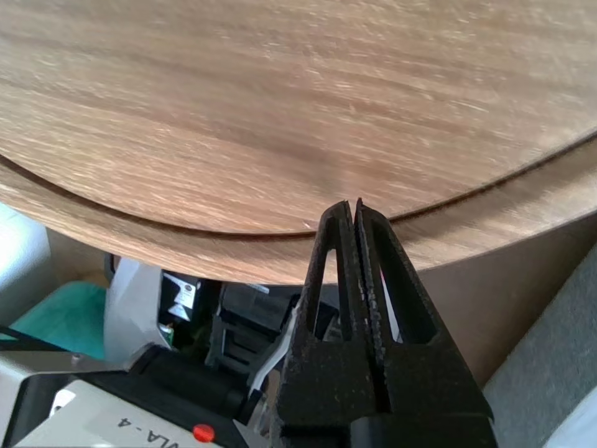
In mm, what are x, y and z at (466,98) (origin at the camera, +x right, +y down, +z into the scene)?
(46, -35, 109)

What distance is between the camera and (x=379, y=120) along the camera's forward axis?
12.0 centimetres

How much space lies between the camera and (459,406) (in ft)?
0.221

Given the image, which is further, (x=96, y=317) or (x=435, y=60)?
(x=96, y=317)

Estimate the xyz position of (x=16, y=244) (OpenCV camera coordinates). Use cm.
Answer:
(-74.3, 5.3, 104.9)

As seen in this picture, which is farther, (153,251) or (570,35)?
(153,251)

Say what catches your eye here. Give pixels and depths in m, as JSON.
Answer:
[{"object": "label", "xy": [151, 429], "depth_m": 0.381}]

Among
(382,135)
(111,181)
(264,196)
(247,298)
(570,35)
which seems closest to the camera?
(570,35)

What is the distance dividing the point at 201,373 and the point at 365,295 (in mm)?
463

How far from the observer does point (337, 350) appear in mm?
78

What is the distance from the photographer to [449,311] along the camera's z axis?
81.0 cm

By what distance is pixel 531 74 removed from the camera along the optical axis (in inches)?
3.98

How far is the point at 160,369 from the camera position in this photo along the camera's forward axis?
1.584 feet

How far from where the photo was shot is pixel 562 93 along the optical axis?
0.330ft

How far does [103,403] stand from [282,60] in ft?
1.307

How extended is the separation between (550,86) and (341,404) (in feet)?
0.311

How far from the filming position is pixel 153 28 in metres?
0.128

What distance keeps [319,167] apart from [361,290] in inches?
2.19
